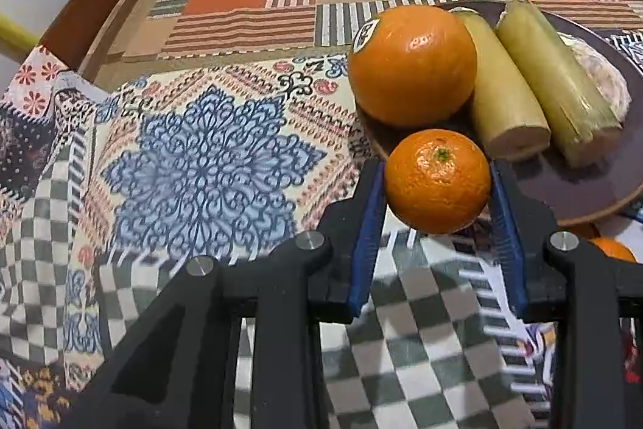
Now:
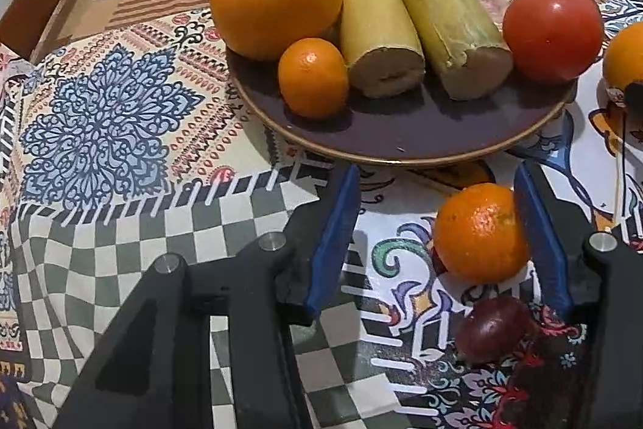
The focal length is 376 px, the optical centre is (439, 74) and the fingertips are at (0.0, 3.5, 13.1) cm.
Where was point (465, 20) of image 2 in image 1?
[584, 99]
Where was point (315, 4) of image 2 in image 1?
[460, 82]
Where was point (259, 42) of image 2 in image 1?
[407, 113]
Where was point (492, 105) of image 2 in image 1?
[600, 171]
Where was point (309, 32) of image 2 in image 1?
[453, 106]
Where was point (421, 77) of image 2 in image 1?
[545, 147]
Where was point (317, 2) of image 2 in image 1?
[462, 79]
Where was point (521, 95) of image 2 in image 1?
[622, 163]
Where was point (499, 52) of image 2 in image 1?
[616, 130]
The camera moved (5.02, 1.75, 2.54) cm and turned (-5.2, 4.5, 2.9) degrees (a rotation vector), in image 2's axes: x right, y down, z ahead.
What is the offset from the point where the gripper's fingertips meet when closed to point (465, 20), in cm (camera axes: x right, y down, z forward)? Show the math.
Match in image 1: (584, 99)
Lens distortion: too large to triangulate
Estimated depth ~ 16.7 cm
Right of the camera = (x - centre x) * depth / focal length = (465 - 439) * 16.7 / 376 = 1.2 cm
Down from the camera = (y - centre y) * depth / focal length = (20 - 74) * 16.7 / 376 = -2.4 cm
From the fingertips = (right, down, depth) - fingertips = (1.2, -2.4, 16.7) - (0.0, 3.5, 13.1) = (1.2, -5.9, 3.6) cm
Between the fingers? no
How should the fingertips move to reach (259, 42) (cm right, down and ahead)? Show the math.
Match in image 1: (407, 113)
Lens distortion: too large to triangulate
Estimated depth ~ 14.9 cm
Right of the camera ~ -7.8 cm
Down from the camera ~ -1.4 cm
From the fingertips = (right, down, depth) - fingertips = (-7.8, -1.4, 14.9) - (0.0, 3.5, 13.1) = (-7.8, -4.9, 1.8) cm
Between the fingers? no
